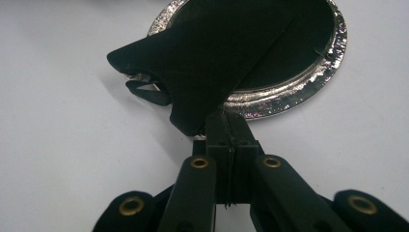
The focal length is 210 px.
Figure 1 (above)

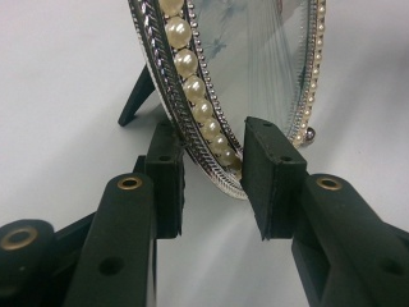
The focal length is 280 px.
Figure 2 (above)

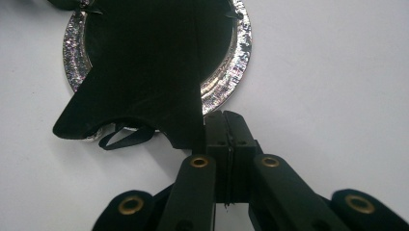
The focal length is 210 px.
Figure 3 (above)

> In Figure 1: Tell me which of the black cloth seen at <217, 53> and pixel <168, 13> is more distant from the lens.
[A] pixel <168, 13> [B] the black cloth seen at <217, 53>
[A]
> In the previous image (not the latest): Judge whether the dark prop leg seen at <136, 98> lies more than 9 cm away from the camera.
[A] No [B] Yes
[B]
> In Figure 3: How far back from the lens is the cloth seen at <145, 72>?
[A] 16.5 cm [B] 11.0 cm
[B]
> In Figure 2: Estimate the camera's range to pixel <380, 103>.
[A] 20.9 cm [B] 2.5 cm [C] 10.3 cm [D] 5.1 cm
[A]
